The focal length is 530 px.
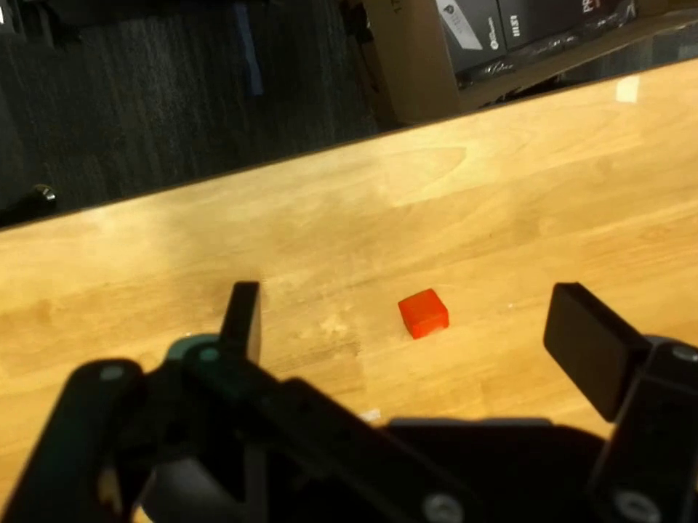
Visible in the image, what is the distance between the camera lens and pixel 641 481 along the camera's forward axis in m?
0.08

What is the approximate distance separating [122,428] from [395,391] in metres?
0.57

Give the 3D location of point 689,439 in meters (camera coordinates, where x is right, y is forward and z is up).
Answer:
(0.054, 0.090, -0.028)

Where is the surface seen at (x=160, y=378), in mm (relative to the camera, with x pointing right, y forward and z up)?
(-40, 111, -25)

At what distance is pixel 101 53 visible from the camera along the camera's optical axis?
1099 mm

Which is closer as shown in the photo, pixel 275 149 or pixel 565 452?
pixel 565 452

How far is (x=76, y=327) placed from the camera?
0.53 metres

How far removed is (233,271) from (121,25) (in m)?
0.83

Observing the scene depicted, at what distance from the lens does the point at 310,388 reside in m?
0.10

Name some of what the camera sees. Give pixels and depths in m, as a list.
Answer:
- cardboard box [410,66]: 1.029 m

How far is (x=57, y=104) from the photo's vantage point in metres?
1.11

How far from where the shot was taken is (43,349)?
20.63 inches

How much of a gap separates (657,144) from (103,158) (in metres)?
1.05

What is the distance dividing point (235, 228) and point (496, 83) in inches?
29.76

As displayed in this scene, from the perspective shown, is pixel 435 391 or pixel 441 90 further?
pixel 441 90

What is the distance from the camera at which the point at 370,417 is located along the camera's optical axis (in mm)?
638

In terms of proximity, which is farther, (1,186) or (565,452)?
(1,186)

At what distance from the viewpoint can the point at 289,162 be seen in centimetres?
52.5
